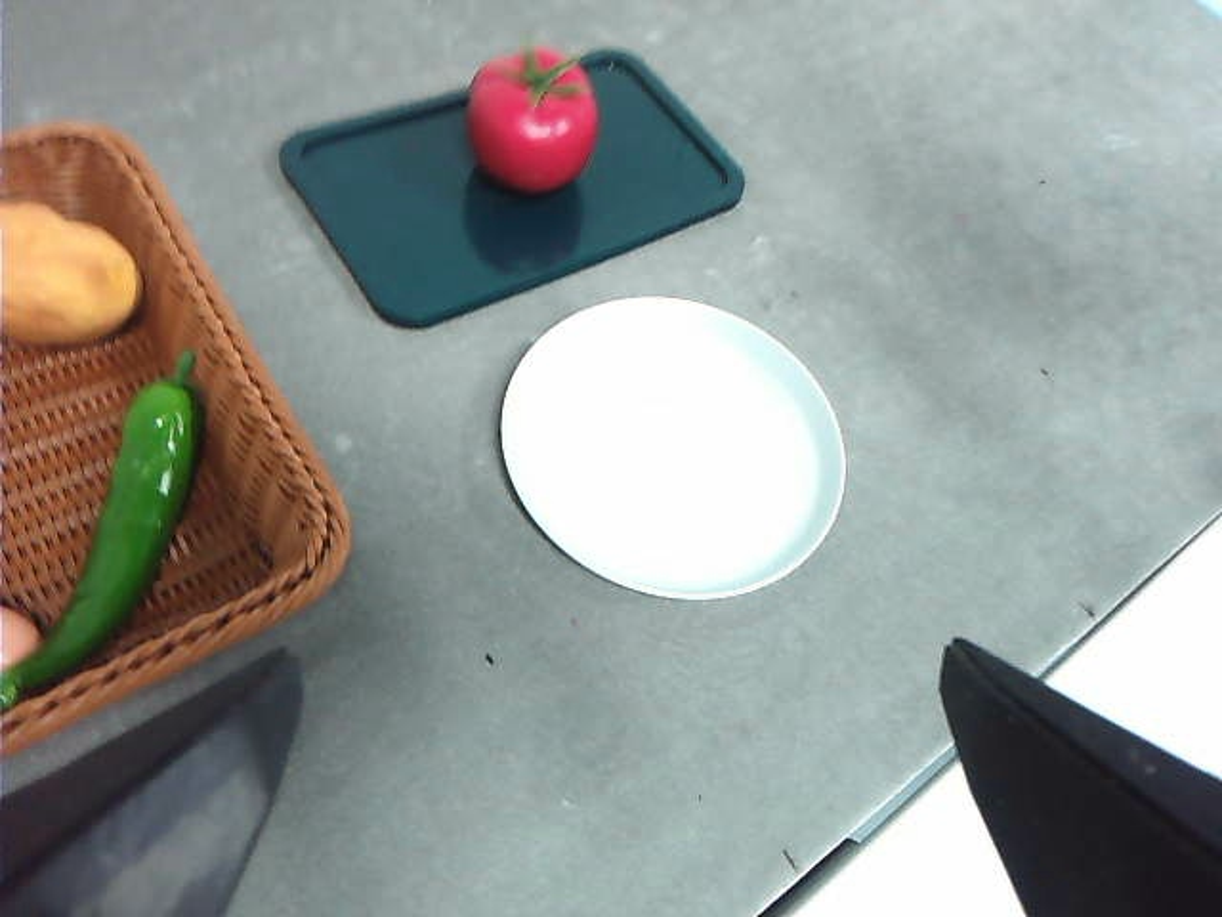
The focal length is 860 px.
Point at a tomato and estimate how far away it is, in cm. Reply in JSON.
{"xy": [533, 117], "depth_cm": 49.8}
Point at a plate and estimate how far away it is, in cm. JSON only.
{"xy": [674, 446], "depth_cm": 47.5}
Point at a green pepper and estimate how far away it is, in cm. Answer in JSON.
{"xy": [125, 524], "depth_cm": 36.6}
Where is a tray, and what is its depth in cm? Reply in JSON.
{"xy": [401, 201], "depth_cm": 52.7}
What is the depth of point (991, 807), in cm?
10.8
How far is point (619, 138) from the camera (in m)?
0.591
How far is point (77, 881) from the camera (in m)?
0.080
